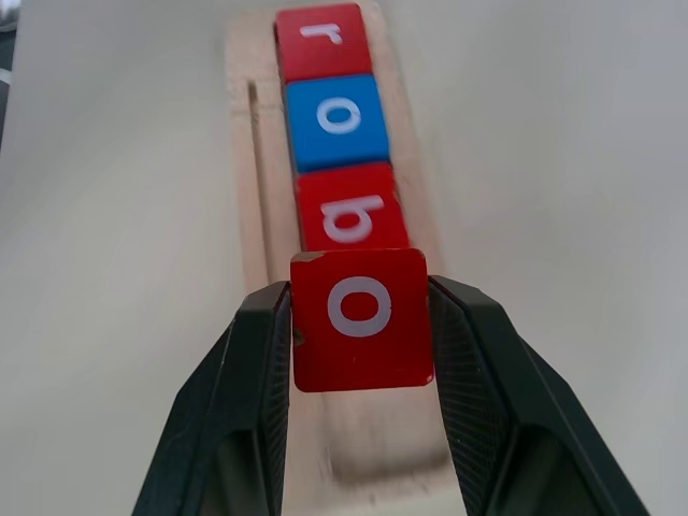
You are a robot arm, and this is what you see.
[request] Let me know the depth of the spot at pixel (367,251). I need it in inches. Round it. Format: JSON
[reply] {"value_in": 4}
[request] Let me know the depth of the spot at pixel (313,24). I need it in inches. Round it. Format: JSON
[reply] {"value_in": 6}
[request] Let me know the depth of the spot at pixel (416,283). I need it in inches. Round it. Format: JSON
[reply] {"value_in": 4}
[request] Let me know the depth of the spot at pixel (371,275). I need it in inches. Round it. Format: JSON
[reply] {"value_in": 4}
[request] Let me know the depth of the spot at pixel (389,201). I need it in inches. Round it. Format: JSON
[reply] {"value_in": 5}
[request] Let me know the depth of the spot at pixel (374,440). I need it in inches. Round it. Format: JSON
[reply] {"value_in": 5}
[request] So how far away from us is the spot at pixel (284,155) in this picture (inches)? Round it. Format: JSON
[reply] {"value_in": 6}
